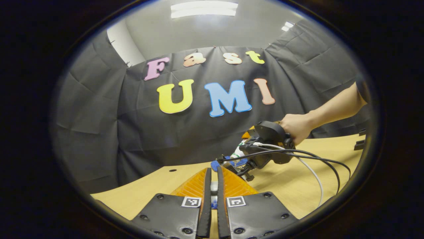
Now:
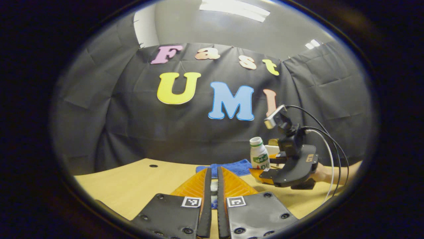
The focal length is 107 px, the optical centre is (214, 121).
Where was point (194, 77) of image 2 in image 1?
[188, 84]
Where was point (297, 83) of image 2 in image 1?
[284, 66]
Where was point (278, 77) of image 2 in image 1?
[264, 64]
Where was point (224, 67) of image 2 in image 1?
[213, 68]
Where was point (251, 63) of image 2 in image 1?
[236, 58]
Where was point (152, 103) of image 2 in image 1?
[157, 116]
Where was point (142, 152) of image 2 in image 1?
[160, 161]
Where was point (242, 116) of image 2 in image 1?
[241, 108]
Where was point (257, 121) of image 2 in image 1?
[256, 109]
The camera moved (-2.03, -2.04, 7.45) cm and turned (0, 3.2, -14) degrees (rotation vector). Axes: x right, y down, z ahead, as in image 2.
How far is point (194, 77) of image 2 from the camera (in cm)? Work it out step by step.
In image 1: (188, 84)
Lens distortion: too large to triangulate
Depth by eye ≈ 79.5 cm
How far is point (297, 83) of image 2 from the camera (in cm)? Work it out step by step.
In image 1: (284, 66)
Lens distortion: too large to triangulate
Depth by eye ≈ 84.0 cm
